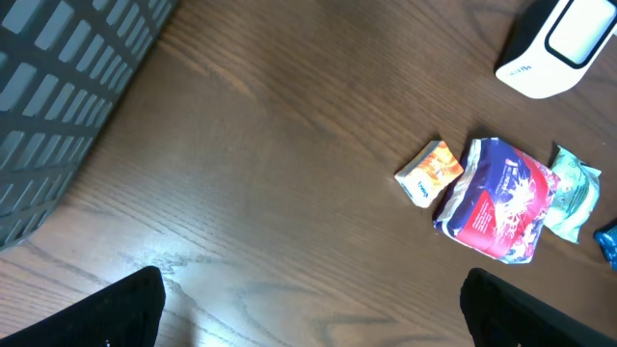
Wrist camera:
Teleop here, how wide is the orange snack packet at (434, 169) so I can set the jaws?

1.9 in.

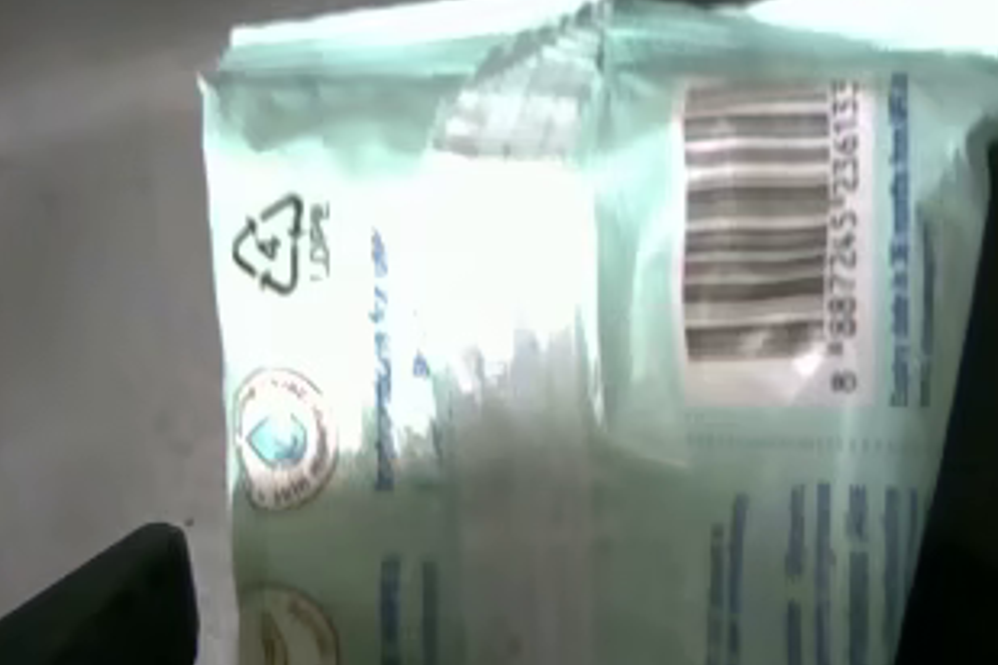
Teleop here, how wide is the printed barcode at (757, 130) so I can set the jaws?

0.4 in.

